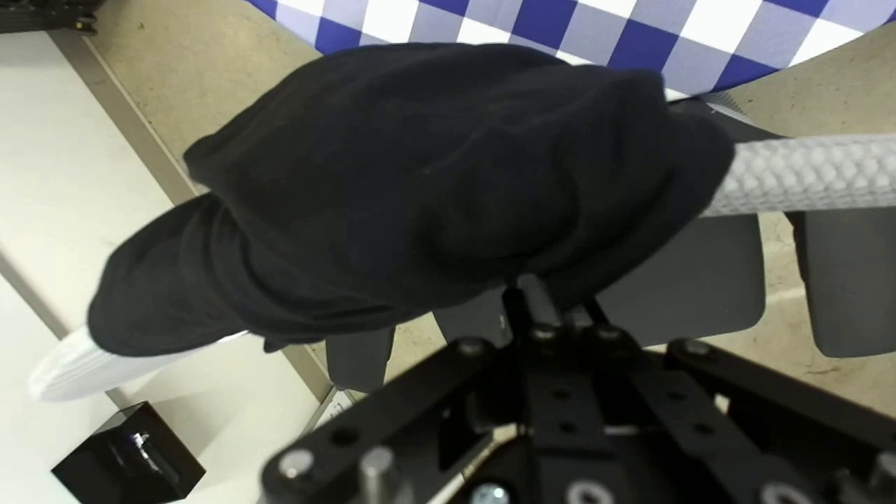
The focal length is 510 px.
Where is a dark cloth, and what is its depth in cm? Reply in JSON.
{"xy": [437, 169], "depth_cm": 13.7}
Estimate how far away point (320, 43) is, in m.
0.49
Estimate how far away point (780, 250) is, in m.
1.24
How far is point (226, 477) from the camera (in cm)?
120.5
